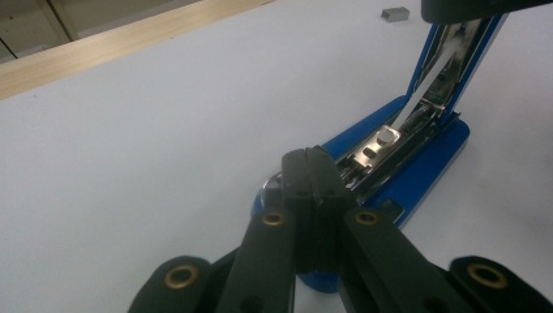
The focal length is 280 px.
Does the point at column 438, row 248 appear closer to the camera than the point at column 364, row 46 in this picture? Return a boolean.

true

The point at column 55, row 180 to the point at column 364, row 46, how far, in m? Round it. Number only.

0.24

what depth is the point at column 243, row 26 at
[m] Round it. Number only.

0.27

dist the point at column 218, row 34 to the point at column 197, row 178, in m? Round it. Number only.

0.16

